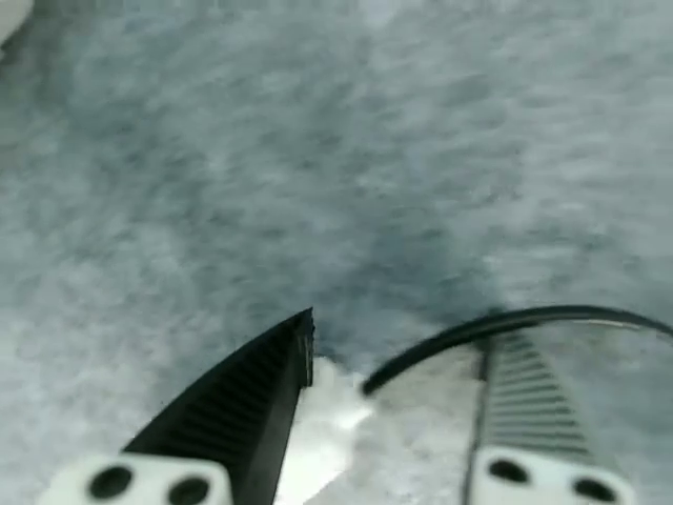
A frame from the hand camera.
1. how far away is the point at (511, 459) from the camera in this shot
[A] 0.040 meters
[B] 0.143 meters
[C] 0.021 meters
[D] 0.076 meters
[D] 0.076 meters
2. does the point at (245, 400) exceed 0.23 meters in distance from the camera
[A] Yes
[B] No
[B] No
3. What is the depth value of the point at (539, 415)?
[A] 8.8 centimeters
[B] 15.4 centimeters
[A] 8.8 centimeters
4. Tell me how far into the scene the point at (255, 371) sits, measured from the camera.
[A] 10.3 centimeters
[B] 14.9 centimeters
[A] 10.3 centimeters
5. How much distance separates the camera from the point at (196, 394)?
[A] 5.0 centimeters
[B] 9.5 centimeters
[B] 9.5 centimeters
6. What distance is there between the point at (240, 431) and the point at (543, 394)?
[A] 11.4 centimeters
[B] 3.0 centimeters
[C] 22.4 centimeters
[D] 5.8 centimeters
[D] 5.8 centimeters
